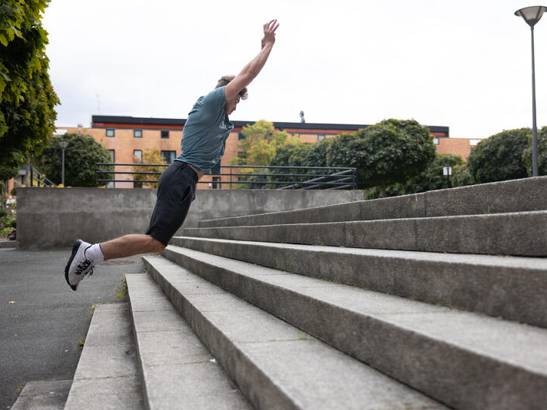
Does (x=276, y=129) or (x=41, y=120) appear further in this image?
(x=276, y=129)

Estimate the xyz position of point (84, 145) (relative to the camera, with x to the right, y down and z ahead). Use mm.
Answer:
(-13792, -4358, 33324)

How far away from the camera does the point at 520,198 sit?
2.74m

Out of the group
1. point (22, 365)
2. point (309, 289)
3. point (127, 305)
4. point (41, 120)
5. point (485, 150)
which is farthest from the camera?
point (485, 150)

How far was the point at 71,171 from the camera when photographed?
33116 millimetres

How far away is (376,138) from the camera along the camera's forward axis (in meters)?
32.8

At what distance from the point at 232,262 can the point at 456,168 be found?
131ft

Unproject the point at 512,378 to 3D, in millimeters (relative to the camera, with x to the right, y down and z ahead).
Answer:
(640, 463, 1204)

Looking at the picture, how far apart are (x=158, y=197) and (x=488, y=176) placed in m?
31.9

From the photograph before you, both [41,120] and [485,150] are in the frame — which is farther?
[485,150]

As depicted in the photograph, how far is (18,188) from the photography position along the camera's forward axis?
13128 mm

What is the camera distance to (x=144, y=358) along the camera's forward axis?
2.68 metres

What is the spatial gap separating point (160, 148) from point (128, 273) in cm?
4517

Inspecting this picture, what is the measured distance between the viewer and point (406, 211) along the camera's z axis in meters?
3.85

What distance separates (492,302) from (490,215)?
73 centimetres

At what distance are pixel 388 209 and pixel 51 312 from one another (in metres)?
4.14

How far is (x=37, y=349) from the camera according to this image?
4021mm

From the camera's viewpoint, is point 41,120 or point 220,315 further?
point 41,120

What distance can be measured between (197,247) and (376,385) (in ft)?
20.5

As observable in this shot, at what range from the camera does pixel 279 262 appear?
4.08 metres

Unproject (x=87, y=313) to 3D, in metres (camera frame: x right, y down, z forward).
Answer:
(-2.20, 1.28, 5.37)

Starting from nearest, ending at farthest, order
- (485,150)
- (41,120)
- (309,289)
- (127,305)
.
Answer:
(309,289) < (127,305) < (41,120) < (485,150)

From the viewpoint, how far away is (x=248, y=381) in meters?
2.00
